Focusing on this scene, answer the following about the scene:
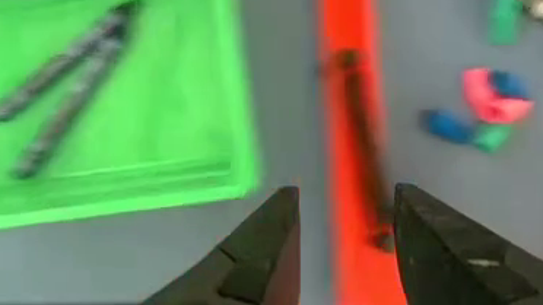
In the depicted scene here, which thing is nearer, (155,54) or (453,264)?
(453,264)

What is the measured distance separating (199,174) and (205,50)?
6.4 cm

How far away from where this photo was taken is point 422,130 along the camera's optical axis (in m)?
0.228

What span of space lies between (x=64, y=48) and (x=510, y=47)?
0.218 metres

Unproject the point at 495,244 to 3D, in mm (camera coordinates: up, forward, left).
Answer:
(-15, 74, -36)

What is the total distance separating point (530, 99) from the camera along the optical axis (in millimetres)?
222

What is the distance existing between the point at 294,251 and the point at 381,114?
5.97 inches

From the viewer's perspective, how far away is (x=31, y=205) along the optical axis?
20.0cm

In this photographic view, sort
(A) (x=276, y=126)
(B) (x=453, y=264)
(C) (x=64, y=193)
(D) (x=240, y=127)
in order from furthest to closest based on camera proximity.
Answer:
(A) (x=276, y=126) → (C) (x=64, y=193) → (D) (x=240, y=127) → (B) (x=453, y=264)

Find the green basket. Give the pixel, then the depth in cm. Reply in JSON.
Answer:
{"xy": [54, 63], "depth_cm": 23.3}

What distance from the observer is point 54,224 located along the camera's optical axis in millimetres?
247

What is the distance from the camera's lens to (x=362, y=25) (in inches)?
7.89

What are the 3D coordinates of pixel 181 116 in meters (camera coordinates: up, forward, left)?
(0.018, 0.236, 0.044)

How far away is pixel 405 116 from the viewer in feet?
0.751

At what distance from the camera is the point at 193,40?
0.766 feet

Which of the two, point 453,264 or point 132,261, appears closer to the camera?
point 453,264

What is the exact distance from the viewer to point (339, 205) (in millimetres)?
200

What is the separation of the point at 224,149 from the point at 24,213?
89 mm
